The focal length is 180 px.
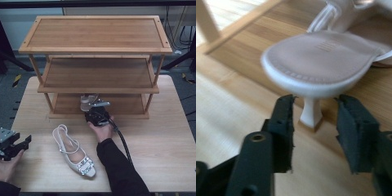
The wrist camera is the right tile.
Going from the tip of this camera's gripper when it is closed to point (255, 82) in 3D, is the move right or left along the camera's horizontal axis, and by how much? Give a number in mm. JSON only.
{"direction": "left", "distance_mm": 51}

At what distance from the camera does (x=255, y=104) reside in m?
0.17

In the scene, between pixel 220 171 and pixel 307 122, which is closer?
pixel 220 171

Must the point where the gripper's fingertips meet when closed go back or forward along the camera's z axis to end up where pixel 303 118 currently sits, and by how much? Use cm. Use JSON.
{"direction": "forward", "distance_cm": 2.2}

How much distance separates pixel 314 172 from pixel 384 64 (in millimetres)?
121

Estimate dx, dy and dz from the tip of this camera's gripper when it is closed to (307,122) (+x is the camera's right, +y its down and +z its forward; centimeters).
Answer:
(-0.3, 1.0, 2.3)

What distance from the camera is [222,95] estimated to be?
0.18 metres

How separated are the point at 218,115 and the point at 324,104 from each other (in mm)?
99

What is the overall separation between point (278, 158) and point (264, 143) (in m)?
0.01

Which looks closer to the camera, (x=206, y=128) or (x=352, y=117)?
(x=352, y=117)

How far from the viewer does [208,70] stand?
19.5 centimetres

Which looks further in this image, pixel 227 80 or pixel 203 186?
pixel 227 80

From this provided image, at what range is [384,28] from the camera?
21.1cm

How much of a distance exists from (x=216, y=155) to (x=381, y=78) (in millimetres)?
162

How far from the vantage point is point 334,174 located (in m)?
0.12

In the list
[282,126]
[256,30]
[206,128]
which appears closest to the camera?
[282,126]

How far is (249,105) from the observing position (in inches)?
6.73

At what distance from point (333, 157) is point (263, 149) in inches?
3.23

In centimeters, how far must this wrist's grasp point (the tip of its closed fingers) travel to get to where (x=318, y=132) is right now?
3.1

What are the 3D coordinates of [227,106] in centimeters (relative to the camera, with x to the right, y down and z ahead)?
(-6.4, 0.8, 17.3)

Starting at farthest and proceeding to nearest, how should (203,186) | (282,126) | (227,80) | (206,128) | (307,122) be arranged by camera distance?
(227,80) → (206,128) → (307,122) → (282,126) → (203,186)

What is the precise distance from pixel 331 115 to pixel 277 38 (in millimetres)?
129

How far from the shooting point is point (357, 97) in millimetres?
156

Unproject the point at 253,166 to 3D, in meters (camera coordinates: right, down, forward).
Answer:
(-0.013, 0.022, 0.057)

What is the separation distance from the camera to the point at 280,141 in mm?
76

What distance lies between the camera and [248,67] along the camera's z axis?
19.6 cm

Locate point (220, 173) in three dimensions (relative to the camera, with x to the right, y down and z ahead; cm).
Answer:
(-2.6, 2.7, 6.4)
